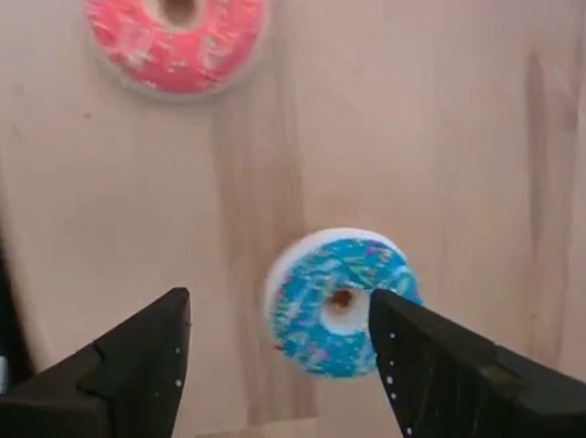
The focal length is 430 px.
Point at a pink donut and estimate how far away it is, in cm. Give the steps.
Pixel: (176, 39)
Edge pixels: (99, 47), (254, 47)
Apparent size = 254 - 99 = 155 px
True size ≈ 3.8 cm
Depth = focal length * true size / apparent size = 430 * 3.8 / 155 = 10.5 cm
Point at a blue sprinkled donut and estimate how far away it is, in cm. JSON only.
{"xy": [339, 304], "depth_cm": 13.0}
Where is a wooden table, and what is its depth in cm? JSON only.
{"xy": [461, 160], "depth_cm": 13.7}
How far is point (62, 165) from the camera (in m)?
0.13
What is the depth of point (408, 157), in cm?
13.5
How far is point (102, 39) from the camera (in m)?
0.10
